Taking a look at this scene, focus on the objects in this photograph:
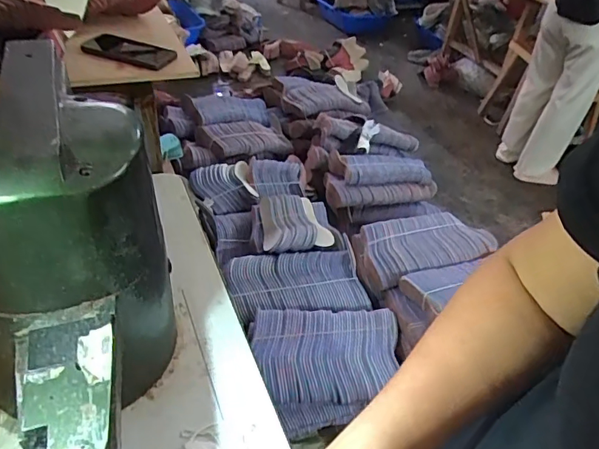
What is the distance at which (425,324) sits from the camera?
1.330m

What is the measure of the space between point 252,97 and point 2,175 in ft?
7.411

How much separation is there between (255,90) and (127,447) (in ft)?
7.445

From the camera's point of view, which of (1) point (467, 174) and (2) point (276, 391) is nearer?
(2) point (276, 391)

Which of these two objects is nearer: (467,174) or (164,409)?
(164,409)

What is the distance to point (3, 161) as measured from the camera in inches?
15.41

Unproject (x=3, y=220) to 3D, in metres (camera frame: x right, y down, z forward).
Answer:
(-0.240, -0.003, 0.391)

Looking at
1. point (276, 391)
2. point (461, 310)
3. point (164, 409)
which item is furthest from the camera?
point (276, 391)

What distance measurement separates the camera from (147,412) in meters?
0.581

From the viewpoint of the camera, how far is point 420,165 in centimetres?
187.7

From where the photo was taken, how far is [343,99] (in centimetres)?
227.4

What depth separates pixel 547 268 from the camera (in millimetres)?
351

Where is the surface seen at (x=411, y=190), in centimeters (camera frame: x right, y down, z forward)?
(42.5, -13.1, 183.3)

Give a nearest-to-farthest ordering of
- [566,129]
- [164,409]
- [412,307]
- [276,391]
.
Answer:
[164,409] < [276,391] < [412,307] < [566,129]

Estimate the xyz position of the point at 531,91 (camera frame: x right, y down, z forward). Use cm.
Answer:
(111.8, -64.1, 231.8)

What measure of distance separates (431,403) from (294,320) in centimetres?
94.9

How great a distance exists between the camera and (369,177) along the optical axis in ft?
5.683

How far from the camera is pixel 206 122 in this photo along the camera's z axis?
2.141m

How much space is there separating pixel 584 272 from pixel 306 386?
38.39 inches

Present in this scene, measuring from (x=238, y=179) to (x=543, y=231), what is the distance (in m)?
1.456

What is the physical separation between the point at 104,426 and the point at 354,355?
3.105 feet

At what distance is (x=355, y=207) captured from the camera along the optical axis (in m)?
1.777

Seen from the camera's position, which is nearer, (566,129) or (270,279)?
(270,279)
